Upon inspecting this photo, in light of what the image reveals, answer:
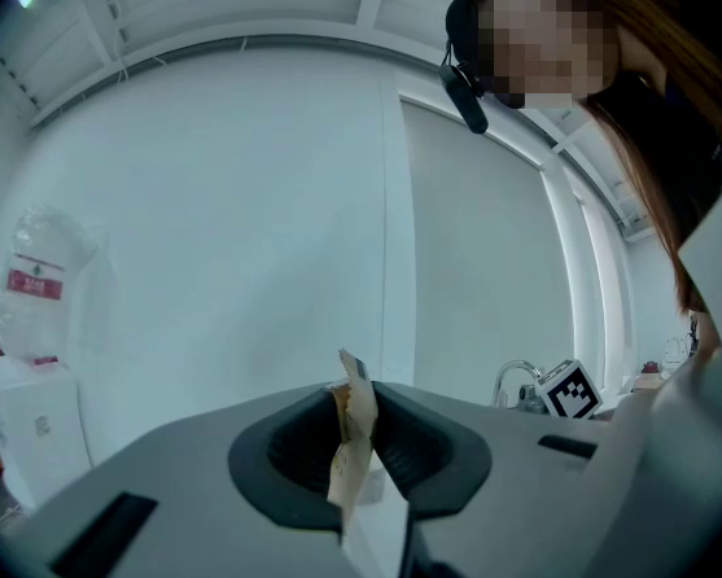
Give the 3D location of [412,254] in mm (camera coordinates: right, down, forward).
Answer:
(155, -102, 568)

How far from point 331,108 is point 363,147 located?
27.2 centimetres

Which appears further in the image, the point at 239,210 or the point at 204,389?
the point at 239,210

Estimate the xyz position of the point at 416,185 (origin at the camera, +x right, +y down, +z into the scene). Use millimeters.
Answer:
(276, -508, 880)

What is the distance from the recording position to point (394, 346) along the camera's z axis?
0.50 m

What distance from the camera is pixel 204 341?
1.326 feet

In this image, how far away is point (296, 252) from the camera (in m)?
0.50

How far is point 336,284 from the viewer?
50.3cm

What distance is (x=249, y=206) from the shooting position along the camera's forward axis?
19.26 inches

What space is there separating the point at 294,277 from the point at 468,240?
849 millimetres

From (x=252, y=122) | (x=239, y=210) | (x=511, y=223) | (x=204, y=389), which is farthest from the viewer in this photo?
(x=511, y=223)

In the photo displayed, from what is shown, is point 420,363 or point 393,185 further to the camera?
point 420,363

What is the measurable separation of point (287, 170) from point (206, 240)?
0.32 m

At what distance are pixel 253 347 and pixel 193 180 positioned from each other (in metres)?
0.57

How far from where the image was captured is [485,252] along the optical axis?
91.7 cm

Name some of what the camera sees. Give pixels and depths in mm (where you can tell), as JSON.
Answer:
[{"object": "paper-wrapped stick", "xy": [355, 420]}, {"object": "white wall", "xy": [200, 257], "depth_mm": 436}]

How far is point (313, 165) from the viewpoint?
0.56 m

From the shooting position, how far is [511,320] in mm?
890
